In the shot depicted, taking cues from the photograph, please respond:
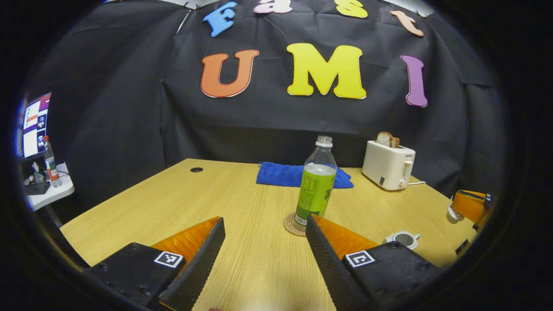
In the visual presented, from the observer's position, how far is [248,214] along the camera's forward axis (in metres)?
0.331

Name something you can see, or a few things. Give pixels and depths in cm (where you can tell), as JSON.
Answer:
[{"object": "water bottle", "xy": [316, 183]}, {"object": "round coaster", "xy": [292, 226], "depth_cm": 29.3}, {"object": "wooden bench", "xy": [167, 201], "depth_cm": 33.4}, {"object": "white teapot", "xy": [403, 239]}, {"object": "white toaster", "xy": [388, 165], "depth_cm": 42.5}, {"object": "blue cloth", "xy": [285, 174], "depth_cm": 56.2}]

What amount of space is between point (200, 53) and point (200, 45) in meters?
0.073

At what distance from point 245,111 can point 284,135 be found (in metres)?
0.201

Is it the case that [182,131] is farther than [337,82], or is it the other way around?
[182,131]

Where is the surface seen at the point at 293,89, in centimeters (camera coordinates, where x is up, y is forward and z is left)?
(30.8, 61.5, -7.6)

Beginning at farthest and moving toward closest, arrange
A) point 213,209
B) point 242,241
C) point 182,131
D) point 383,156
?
1. point 182,131
2. point 383,156
3. point 213,209
4. point 242,241

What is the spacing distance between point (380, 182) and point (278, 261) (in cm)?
43.7

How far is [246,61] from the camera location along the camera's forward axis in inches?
24.25

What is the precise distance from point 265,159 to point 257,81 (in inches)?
15.29

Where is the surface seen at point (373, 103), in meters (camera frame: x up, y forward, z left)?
(0.251, 0.576, -0.427)

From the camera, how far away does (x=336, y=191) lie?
0.459 metres

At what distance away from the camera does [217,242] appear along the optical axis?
109 mm

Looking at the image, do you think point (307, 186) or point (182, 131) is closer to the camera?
point (307, 186)

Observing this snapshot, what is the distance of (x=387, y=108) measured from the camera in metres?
0.569

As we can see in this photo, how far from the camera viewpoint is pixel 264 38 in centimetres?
58.4

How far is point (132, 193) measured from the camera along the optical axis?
0.325m

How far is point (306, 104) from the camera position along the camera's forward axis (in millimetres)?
623
